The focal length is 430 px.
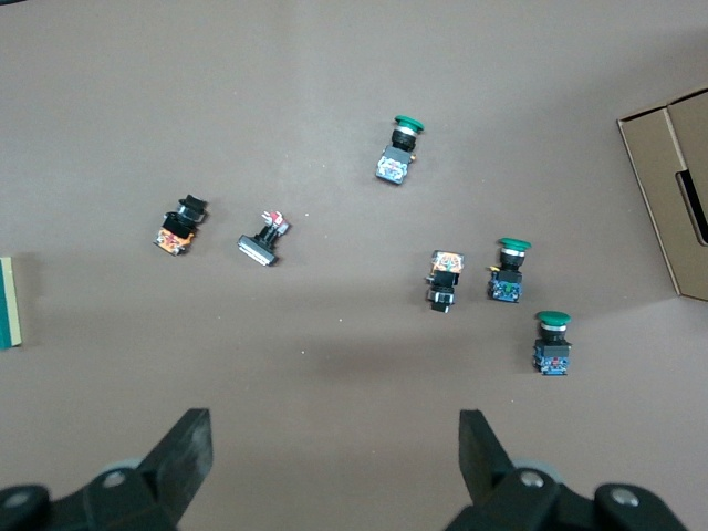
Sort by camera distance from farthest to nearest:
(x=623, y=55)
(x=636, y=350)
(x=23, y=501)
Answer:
(x=636, y=350)
(x=623, y=55)
(x=23, y=501)

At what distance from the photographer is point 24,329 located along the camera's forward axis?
574 mm

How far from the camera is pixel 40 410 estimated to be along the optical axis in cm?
58.6

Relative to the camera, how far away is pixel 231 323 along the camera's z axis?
565 mm

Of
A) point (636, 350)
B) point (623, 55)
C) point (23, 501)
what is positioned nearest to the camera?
point (23, 501)

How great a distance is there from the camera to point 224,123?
1.766 feet

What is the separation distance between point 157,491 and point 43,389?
613 mm

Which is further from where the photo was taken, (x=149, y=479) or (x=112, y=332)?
(x=112, y=332)

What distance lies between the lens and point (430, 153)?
21.07 inches

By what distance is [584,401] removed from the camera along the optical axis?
562mm

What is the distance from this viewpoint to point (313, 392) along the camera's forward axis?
0.572 m

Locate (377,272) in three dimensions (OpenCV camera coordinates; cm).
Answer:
(2.7, 0.7, 55.2)

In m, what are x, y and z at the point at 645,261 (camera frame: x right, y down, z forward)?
(0.368, -0.007, 0.541)

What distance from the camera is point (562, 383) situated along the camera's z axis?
0.560 meters

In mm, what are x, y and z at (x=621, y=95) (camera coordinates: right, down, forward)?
(325, -211, 521)

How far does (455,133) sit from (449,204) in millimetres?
88

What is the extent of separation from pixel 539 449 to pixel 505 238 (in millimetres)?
290

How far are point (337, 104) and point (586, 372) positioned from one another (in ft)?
1.548

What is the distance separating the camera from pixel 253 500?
590mm

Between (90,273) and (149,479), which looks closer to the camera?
(149,479)

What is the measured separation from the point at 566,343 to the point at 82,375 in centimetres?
64.2

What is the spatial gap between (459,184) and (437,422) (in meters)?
0.314

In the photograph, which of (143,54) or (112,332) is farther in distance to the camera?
(112,332)
